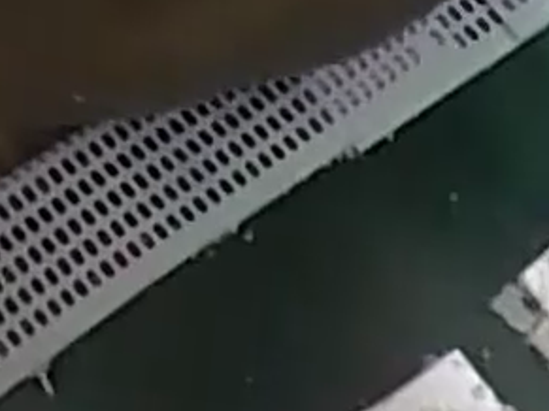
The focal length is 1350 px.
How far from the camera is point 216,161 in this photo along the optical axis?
387 millimetres

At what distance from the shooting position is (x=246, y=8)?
11.97 inches

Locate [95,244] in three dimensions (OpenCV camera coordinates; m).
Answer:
(-0.050, 0.011, 0.380)

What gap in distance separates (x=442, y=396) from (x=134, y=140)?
0.113m

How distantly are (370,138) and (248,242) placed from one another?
4.7 cm

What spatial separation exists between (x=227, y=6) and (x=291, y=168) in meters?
0.093

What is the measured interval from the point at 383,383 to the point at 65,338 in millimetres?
88

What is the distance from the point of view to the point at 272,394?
0.366m

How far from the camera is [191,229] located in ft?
1.252

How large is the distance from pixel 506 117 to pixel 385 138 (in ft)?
0.117

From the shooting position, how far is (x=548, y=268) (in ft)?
1.224

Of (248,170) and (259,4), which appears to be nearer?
(259,4)

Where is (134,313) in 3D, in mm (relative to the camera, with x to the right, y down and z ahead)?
(-38, 30, 373)

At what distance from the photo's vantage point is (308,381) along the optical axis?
36.7 cm

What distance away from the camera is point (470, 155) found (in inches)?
15.19

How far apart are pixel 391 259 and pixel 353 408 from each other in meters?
0.043

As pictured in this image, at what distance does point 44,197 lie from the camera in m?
0.384

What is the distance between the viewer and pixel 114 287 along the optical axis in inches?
14.81

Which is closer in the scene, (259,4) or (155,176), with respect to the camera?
(259,4)

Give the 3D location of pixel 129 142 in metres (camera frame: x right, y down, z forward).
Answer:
(-0.042, -0.018, 0.387)
